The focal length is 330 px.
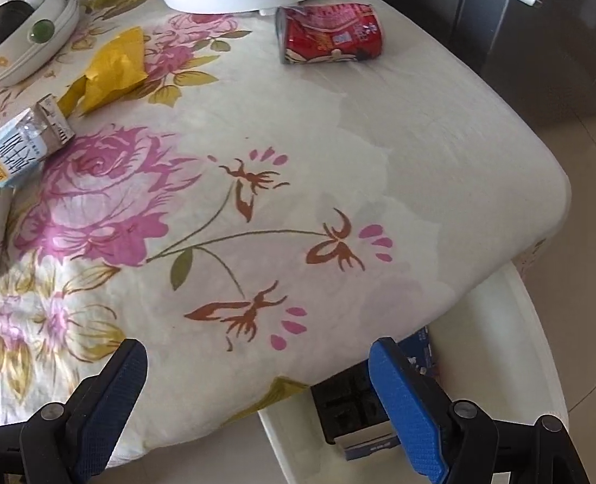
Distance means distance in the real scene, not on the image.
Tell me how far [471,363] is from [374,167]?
259 millimetres

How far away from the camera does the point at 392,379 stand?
0.095 metres

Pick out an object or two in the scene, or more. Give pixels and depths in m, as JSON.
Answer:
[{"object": "white bin", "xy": [523, 361], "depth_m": 0.229}]

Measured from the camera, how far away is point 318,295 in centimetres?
18.1

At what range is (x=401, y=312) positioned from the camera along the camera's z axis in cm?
17.5

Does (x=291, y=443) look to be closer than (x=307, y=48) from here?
Yes

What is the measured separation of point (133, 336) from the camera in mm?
175

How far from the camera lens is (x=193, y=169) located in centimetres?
21.7

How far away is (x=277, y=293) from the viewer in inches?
7.17

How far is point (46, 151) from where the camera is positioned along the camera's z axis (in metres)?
0.215

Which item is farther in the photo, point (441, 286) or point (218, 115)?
point (218, 115)

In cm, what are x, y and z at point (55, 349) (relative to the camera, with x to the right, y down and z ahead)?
(-16.5, 7.4, 17.7)

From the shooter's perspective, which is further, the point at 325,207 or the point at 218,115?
the point at 218,115

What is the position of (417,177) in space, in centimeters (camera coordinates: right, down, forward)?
(7.9, -4.2, 20.6)

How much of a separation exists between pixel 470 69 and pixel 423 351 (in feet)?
1.077

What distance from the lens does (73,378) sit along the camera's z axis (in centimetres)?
16.6

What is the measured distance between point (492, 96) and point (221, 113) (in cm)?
23.0

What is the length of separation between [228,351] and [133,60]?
10.54 inches
